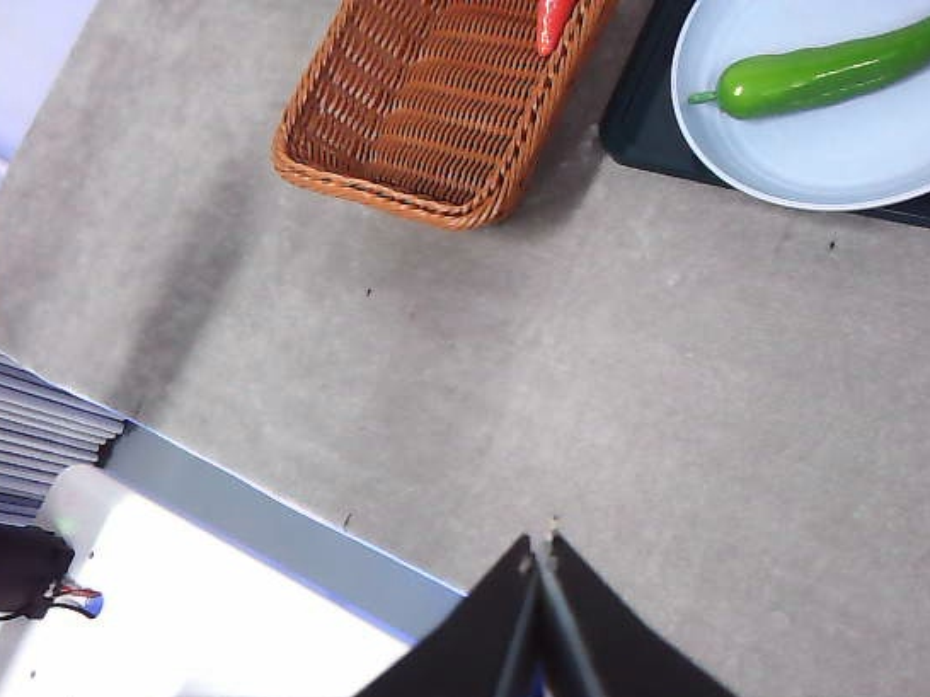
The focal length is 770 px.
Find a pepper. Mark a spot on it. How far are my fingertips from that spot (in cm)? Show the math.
Where the fingertips would meet: pixel (546, 591), depth ~ 12.3 cm
Pepper: pixel (842, 70), depth ~ 40.6 cm
Ahead = object depth - fingertip depth = 40.6 - 12.3 = 28.3 cm
Right of the fingertips ~ 15.8 cm
Down from the fingertips ~ -20.6 cm
Straight-line distance = sqrt(ahead**2 + right**2 + down**2) = sqrt(28.3**2 + 15.8**2 + (-20.6)**2) = 38.4 cm
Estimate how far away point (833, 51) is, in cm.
40.7
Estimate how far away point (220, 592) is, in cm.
52.5
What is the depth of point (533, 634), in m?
0.112
